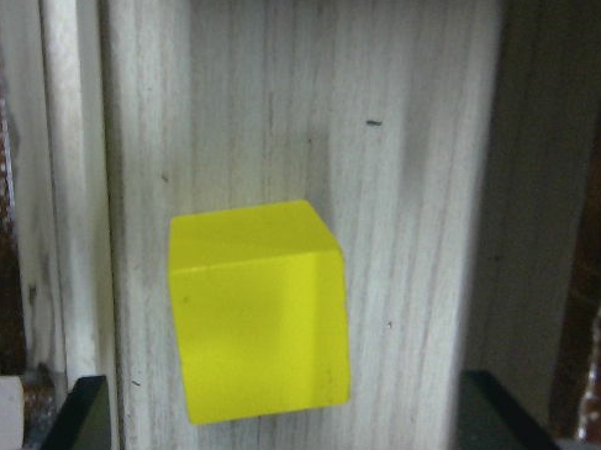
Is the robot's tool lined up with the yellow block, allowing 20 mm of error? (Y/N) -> N
